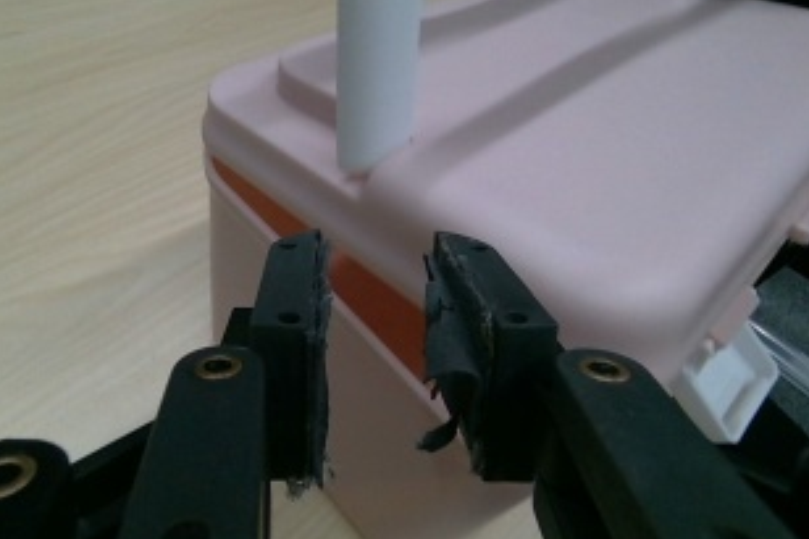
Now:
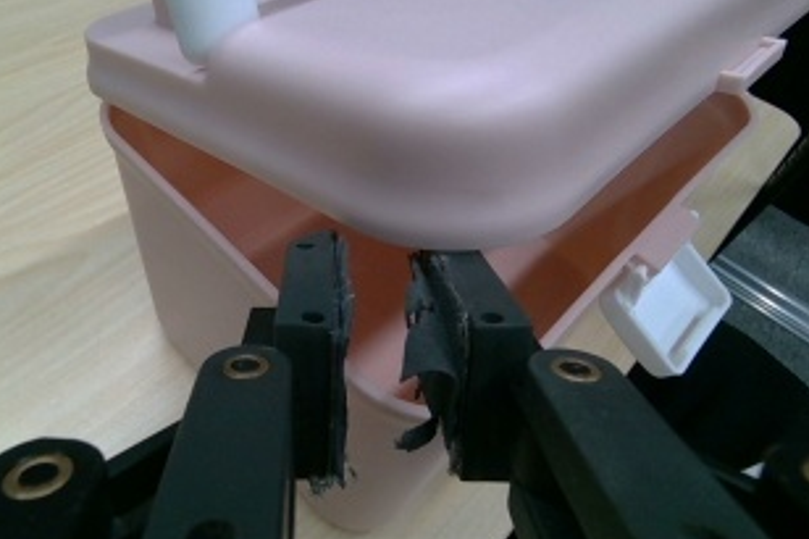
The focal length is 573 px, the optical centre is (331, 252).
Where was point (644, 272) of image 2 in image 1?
[711, 346]
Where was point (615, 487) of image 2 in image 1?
on the gripper
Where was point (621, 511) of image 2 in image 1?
on the gripper
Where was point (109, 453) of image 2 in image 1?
hidden
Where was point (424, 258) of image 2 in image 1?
on the gripper
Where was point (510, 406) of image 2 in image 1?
on the gripper
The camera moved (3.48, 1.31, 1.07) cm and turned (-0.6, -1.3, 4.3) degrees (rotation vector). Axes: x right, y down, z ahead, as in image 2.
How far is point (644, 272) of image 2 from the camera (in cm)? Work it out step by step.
Same point in image 1: (711, 346)
Lens distortion: small
Corrected for the turn = (711, 346) rotated by (0.6, 1.3, -4.3) degrees = (735, 312)
Shift in x = 735 − 644 = 91 px
Pixels from centre = 735 − 331 = 404 px
Depth = (focal length × move right − pixels from centre × move ahead) ÷ shift = (573 × 3.48 − 404 × 1.07) ÷ 91 = (1994.04 − 432.28) ÷ 91 = 1561.76 ÷ 91 = 17.2 cm
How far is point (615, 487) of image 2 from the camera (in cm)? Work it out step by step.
Same point in image 1: it moves with the camera, so can't triangulate
Depth ≈ 5.2 cm
